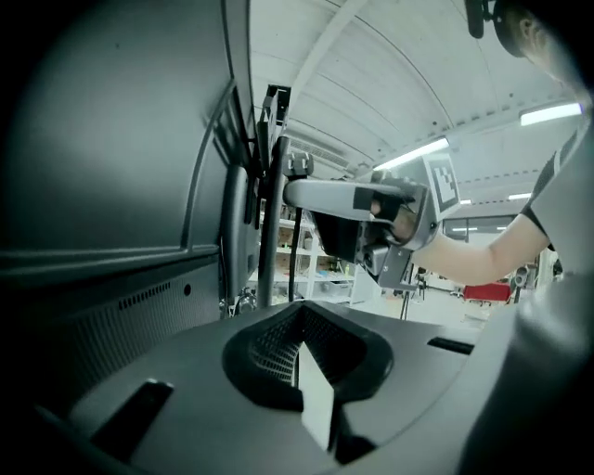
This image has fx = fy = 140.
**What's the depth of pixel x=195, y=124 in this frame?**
5.2 in

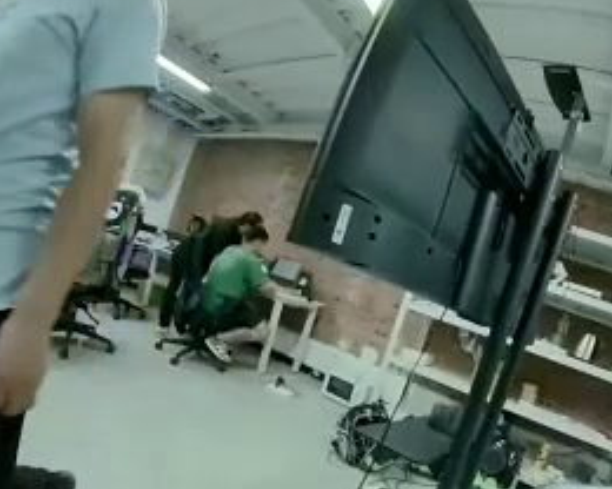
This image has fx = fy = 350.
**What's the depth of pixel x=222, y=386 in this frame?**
105.6 in

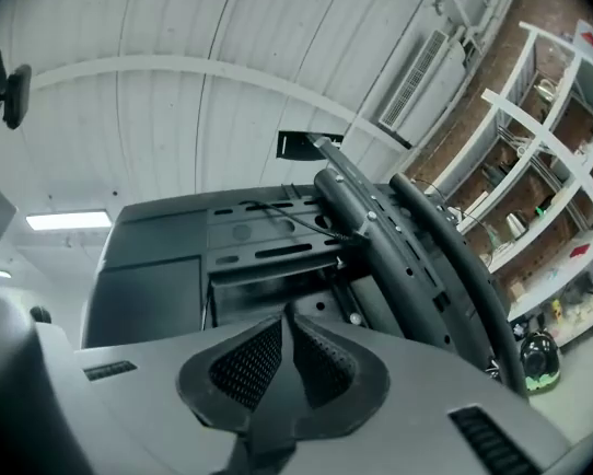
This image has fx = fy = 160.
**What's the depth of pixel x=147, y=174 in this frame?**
49.7 in

